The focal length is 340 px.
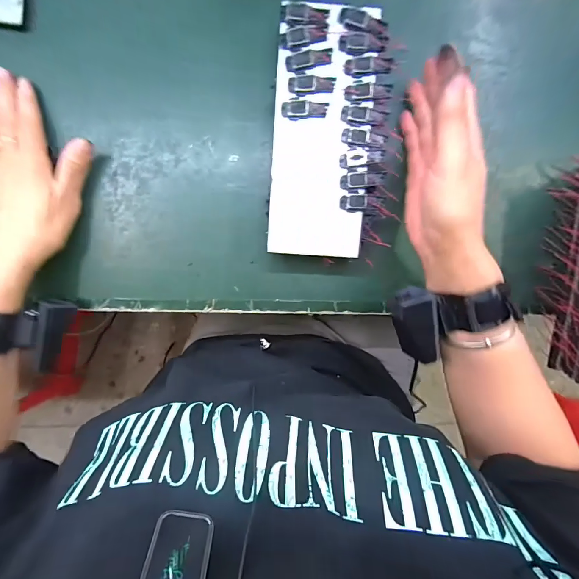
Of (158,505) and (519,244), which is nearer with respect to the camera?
(158,505)

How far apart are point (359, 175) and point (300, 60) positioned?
10.4cm

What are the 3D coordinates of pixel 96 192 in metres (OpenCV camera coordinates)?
(-0.184, -0.092, 0.313)

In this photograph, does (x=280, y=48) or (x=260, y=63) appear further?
(x=260, y=63)

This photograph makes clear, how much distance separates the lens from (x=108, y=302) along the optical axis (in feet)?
1.061

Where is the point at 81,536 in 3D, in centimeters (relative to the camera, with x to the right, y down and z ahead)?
(-10.8, 12.8, 16.4)

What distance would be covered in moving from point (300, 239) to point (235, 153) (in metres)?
0.109

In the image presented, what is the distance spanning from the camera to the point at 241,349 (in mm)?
369

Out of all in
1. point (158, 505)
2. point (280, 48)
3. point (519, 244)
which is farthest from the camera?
point (519, 244)

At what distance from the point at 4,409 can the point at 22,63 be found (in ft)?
1.031

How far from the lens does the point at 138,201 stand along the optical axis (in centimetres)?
32.0

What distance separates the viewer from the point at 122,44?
319 mm

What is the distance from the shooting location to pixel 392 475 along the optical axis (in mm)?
209

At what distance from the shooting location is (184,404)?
229 mm

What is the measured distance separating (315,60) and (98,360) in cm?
102.0

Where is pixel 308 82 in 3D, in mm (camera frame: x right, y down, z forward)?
(14, -169, 285)

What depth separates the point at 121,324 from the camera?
39.24 inches

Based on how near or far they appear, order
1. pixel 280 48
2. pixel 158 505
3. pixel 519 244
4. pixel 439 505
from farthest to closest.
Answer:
pixel 519 244 > pixel 280 48 > pixel 439 505 > pixel 158 505

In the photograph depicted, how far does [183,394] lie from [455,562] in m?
0.189

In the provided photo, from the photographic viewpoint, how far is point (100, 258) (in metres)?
0.322

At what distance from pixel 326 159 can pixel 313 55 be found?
8.1cm

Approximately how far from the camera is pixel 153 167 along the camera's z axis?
319mm

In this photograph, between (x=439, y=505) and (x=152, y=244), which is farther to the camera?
(x=152, y=244)
